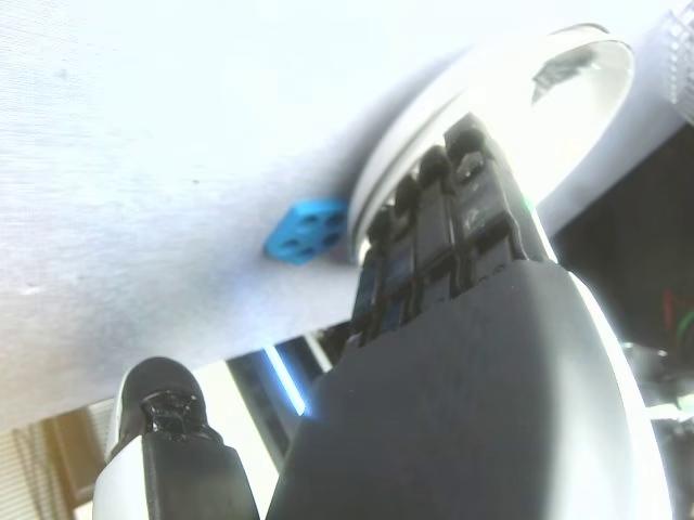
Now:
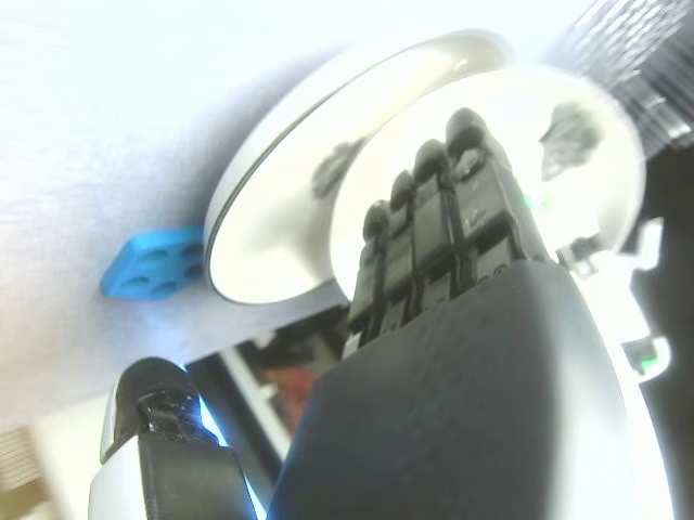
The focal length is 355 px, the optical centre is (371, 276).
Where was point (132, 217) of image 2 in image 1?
[300, 185]
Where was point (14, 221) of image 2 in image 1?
[230, 180]
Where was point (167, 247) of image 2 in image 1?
[319, 214]
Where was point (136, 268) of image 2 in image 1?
[292, 231]
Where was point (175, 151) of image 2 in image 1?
[342, 127]
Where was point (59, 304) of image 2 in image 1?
[233, 260]
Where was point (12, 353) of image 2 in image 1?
[191, 301]
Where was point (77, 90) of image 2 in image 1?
[297, 72]
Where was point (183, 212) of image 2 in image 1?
[333, 185]
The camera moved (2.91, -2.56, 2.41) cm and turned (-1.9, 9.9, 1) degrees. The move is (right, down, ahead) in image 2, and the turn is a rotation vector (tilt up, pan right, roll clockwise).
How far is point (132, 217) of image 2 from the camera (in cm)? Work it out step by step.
Match in image 1: (300, 185)
Lens distortion: small
Without the rotation = (300, 185) rotated by (1.9, -9.9, -1) degrees = (230, 169)
Shift in x = 230 - 132 = 98 px
Pixels from centre = 230 - 371 = -141 px
Depth = (focal length × move right - pixels from centre × move ahead) / shift = (355 × 2.91 - (-141) × 2.41) / 98 = (1033.05 - (-339.81)) / 98 = 1372.86 / 98 = 14.0 cm
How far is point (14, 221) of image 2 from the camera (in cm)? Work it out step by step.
Match in image 1: (230, 180)
Lens distortion: too large to triangulate
Estimated depth ≈ 10.9 cm
